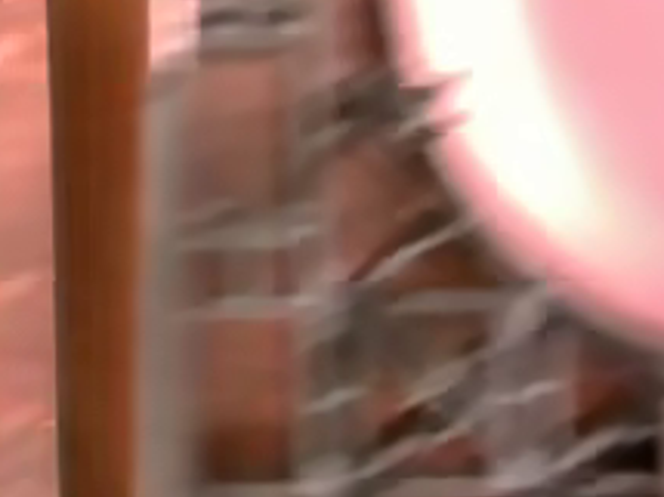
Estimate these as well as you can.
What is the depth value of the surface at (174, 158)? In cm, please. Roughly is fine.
About 26 centimetres.
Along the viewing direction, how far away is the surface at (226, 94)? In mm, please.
I'd say 268 millimetres.
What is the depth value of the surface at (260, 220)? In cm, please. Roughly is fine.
27 centimetres.
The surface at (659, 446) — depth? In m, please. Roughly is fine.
It's roughly 0.30 metres from the lens.
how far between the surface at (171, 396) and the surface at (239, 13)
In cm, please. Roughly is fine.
About 10 centimetres.
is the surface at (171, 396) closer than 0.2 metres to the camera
no
